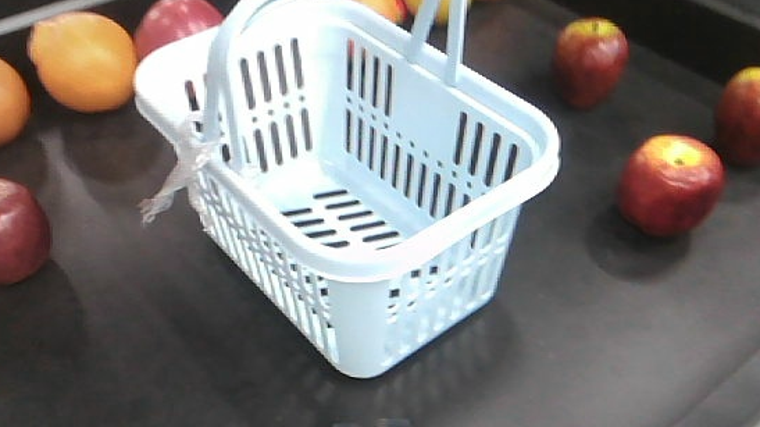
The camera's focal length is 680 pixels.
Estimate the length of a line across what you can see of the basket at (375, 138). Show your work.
Real span ≈ 23.3 cm
Endpoints: (221, 245), (473, 72)
Span in the image = √((473 − 221)² + (245 − 72)²) = 306 px
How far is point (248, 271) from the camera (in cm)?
53.7
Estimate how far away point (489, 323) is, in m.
0.52
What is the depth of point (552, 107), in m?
0.71
